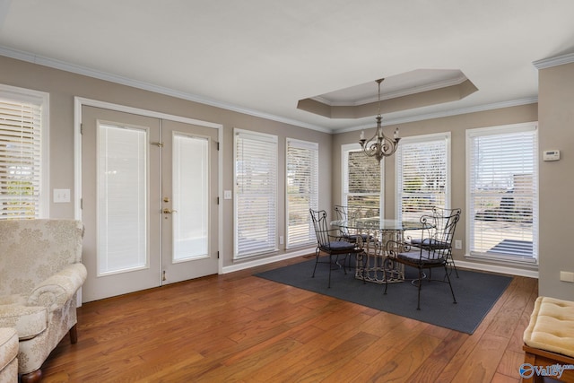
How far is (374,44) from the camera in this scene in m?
2.73

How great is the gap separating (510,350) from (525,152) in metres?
3.06

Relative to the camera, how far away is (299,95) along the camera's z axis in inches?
165

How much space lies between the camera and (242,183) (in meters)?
4.75

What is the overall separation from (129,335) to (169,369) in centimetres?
71

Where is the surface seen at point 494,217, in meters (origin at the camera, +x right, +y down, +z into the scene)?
(3.02, 0.38, 4.50)

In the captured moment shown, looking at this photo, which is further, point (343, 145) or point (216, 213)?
point (343, 145)

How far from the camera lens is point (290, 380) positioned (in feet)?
6.43

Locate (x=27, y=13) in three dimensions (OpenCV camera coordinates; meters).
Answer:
(-1.90, -1.30, 2.26)

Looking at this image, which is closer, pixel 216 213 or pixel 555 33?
pixel 555 33

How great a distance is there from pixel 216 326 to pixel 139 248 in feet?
4.96

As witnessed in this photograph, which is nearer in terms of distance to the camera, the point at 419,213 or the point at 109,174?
the point at 109,174

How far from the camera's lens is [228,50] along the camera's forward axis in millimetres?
2861

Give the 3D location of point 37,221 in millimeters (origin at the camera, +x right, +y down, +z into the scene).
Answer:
(-2043, 249, 2531)

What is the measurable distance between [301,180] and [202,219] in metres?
2.15

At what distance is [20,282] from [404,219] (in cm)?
506

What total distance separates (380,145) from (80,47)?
348 centimetres

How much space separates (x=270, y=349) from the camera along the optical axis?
236 centimetres

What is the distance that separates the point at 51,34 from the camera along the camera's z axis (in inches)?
101

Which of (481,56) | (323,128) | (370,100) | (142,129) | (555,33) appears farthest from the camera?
(323,128)

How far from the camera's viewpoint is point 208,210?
14.1 feet

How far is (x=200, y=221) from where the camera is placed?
4223 mm

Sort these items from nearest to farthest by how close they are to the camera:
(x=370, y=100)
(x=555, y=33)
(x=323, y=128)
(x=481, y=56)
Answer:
(x=555, y=33) → (x=481, y=56) → (x=370, y=100) → (x=323, y=128)
